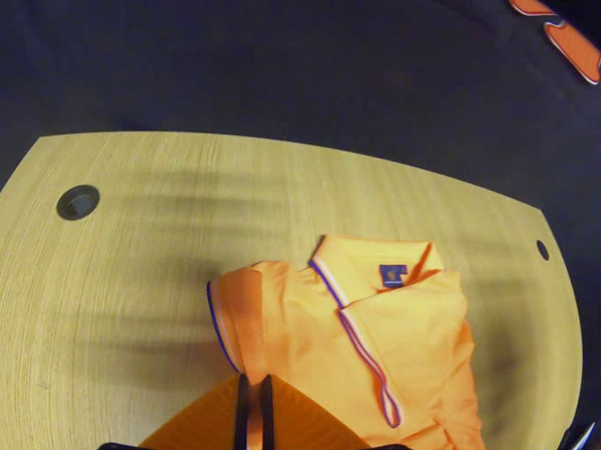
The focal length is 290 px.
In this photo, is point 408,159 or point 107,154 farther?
point 408,159

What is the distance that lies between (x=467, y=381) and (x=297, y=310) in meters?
0.236

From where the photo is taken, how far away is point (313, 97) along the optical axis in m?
0.329

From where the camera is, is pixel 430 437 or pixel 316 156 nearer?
pixel 430 437

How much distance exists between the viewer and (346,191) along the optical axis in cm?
39.2

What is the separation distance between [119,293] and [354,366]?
24.0cm

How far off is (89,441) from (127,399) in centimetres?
7.0

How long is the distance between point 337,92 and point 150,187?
0.870 feet

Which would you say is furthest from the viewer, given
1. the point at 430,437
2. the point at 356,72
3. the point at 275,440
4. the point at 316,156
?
the point at 316,156

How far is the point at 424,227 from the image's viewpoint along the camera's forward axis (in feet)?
1.294

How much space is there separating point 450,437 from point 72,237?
1.659ft

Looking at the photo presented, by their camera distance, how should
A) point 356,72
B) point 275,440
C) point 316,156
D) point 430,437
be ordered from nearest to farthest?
point 275,440 → point 430,437 → point 356,72 → point 316,156

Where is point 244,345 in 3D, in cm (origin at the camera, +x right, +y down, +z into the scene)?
(-2.9, 7.5, 14.1)

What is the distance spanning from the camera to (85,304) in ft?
0.683

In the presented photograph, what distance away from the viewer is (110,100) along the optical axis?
28.0cm

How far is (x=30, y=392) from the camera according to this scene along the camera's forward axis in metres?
0.130

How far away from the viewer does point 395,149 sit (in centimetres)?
43.6

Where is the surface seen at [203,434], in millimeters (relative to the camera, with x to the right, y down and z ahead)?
(-31, 83, 71)

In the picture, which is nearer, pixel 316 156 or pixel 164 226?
pixel 164 226

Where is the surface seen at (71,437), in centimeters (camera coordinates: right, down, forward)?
(-19.6, 21.2, 11.9)

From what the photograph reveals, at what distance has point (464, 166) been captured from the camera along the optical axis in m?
0.465

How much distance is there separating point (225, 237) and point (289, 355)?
15.4 centimetres

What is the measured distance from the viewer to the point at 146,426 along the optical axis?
0.515ft
